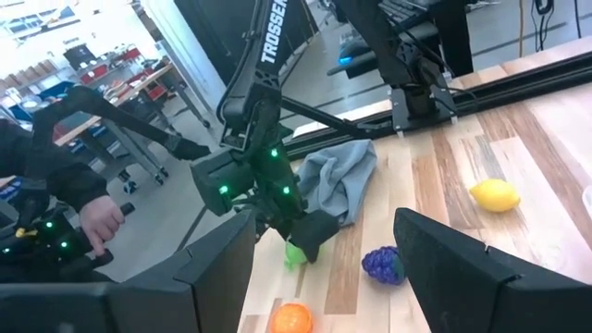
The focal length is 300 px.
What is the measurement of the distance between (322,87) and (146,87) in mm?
2245

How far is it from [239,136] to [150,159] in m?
3.482

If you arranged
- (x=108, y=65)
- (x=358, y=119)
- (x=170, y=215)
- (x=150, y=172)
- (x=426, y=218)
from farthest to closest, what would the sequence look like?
(x=108, y=65) > (x=150, y=172) > (x=170, y=215) > (x=358, y=119) > (x=426, y=218)

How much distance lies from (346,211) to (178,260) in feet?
1.522

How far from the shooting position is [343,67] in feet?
3.288

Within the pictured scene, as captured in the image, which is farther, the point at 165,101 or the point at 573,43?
the point at 165,101

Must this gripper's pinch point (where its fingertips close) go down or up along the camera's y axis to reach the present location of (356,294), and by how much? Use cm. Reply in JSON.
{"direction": "down", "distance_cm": 15.4}

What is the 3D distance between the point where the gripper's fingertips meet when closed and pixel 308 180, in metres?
0.477

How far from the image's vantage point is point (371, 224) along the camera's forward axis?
1.629ft

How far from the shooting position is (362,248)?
0.467 metres

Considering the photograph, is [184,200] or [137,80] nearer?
[184,200]

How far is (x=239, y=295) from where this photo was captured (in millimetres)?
86

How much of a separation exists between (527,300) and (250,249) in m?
0.072

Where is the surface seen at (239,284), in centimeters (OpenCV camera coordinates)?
(-1.6, 3.3, 8.5)

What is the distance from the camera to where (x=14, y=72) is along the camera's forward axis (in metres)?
3.621

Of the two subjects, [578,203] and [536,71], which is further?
[536,71]

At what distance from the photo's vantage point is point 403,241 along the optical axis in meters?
0.098

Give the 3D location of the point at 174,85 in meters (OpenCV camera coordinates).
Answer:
(-1.744, -1.180, 4.265)

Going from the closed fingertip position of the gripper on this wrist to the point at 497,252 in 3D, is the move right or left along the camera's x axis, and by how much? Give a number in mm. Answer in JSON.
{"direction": "right", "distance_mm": 37}

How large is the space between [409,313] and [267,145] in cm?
27.3

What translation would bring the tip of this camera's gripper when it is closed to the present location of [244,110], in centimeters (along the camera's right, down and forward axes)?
(-7.6, -9.1, 26.9)

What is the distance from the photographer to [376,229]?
483 millimetres

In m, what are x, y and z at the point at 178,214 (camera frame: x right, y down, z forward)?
(-1.106, 0.429, 2.815)

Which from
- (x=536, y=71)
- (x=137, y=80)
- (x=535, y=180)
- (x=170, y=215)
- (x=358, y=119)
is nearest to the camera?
(x=535, y=180)

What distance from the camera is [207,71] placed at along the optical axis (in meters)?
4.308

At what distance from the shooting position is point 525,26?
136.0 cm

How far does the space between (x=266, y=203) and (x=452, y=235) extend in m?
0.364
